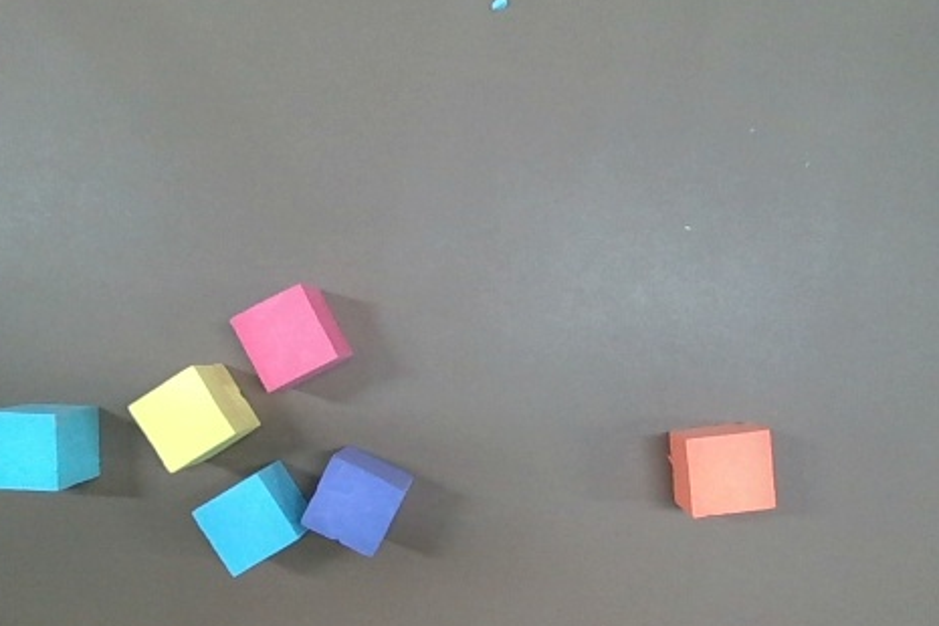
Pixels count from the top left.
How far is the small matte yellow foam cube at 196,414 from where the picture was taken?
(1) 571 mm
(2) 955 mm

(1) 571 mm

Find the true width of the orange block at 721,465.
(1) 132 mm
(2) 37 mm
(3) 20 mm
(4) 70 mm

(4) 70 mm

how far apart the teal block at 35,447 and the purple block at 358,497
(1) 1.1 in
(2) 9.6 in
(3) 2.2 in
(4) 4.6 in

(2) 9.6 in

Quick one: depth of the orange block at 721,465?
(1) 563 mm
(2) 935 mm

(1) 563 mm

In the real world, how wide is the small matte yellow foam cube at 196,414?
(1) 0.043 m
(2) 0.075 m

(2) 0.075 m

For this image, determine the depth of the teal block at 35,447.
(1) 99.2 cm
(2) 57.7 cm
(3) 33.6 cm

(2) 57.7 cm

